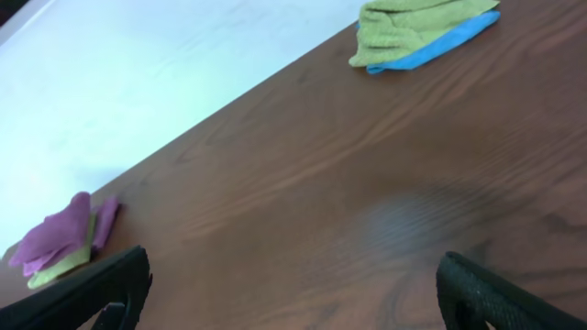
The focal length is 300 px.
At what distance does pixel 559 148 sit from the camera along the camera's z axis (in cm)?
29.0

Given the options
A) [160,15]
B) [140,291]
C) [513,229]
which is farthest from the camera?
[160,15]

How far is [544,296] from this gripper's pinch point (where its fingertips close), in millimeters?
254

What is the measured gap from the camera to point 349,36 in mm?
620

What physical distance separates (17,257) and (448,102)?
83.0 centimetres

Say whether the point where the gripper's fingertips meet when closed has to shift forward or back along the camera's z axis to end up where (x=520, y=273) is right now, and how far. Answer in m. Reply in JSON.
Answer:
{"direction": "forward", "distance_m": 0.154}

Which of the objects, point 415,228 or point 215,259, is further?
point 215,259

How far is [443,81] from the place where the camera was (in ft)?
1.369

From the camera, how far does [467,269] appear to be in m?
0.080

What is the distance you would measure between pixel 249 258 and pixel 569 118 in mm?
400

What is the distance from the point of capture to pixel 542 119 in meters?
0.316

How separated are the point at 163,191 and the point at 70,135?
1.108 feet

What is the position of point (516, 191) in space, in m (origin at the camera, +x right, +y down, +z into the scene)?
(0.221, 0.027, 0.288)

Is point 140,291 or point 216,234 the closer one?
point 140,291

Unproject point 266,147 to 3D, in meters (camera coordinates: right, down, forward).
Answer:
(-0.044, -0.029, 0.540)

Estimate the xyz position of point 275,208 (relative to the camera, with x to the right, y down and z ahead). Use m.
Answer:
(-0.022, 0.066, 0.439)

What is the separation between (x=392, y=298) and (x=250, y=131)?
40.7cm

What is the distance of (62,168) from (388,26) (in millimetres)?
877

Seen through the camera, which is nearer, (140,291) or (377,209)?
(140,291)

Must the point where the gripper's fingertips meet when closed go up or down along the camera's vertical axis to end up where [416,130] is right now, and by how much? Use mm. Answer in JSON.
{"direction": "up", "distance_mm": 78}

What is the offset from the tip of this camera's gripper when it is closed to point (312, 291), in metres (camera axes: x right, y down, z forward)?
(0.025, 0.109, 0.239)

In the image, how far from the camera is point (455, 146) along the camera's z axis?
1.147 feet

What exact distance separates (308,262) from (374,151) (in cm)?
17.2

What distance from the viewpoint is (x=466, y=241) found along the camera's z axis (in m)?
0.285

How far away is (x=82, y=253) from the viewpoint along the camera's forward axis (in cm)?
59.5

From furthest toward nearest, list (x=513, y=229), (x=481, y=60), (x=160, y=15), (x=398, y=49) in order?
(x=160, y=15)
(x=398, y=49)
(x=481, y=60)
(x=513, y=229)

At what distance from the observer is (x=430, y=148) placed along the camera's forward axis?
0.366 meters
